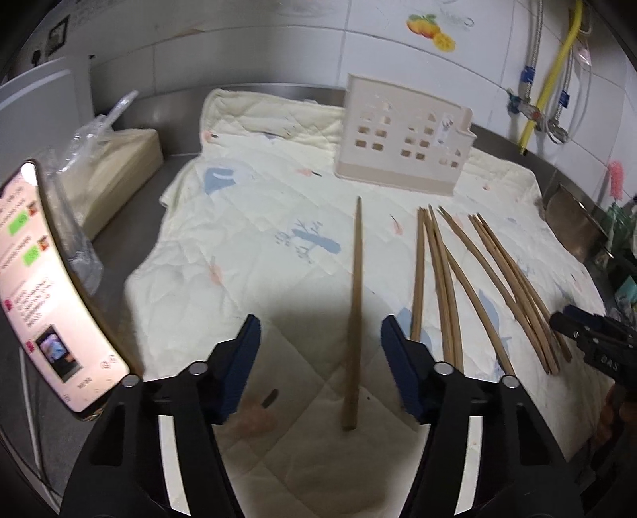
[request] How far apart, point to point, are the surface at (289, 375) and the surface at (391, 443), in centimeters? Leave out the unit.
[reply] 7.6
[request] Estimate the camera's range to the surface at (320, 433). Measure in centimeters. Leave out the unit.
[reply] 11.1
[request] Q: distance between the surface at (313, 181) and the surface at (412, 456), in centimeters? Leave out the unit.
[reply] 29.9
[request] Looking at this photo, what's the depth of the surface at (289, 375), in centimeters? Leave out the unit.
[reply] 13.5
